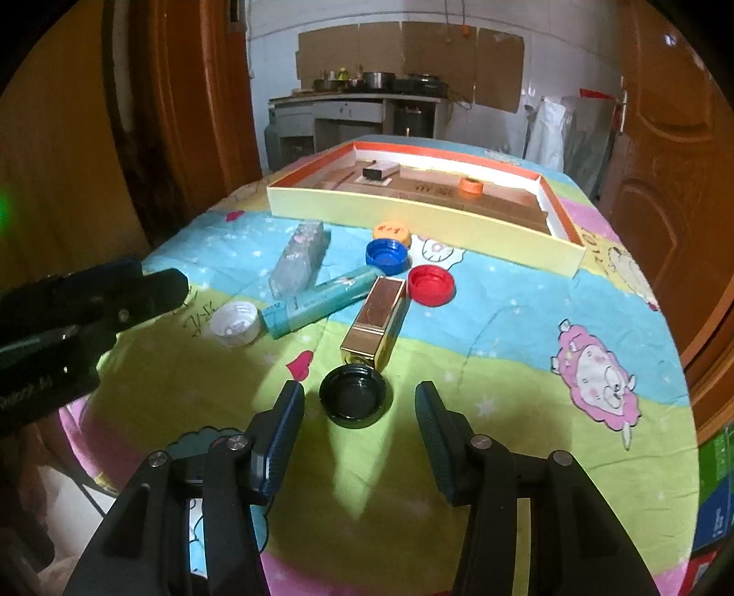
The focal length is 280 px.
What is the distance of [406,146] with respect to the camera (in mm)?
371

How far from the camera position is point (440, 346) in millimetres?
152

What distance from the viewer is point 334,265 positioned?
206 mm

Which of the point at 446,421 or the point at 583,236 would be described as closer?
the point at 446,421

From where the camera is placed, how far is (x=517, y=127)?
4.843ft

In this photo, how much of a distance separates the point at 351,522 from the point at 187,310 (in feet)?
0.558

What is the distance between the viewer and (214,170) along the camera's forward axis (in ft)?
0.976

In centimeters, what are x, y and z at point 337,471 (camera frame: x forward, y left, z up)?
(10.7, 1.0, -6.7)

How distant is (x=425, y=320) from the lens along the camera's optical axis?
0.166m

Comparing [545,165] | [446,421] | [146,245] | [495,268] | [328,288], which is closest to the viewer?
[446,421]

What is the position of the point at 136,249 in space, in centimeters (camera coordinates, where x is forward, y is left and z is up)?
(23.5, 25.1, 7.2)

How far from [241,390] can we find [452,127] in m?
2.169

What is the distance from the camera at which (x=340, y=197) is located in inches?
9.04

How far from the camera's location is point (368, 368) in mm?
130

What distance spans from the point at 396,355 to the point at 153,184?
316mm

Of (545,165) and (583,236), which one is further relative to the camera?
(545,165)

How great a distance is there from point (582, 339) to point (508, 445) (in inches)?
4.00

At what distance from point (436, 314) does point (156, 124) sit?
36.0 cm

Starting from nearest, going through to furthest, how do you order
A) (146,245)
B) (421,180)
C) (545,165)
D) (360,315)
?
1. (360,315)
2. (146,245)
3. (421,180)
4. (545,165)

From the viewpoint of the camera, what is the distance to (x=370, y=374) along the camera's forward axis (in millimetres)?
128

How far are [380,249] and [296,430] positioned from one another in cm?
15.0

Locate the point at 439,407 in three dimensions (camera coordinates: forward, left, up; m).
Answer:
(0.094, -0.027, -0.033)

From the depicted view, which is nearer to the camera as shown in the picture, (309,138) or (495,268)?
(495,268)
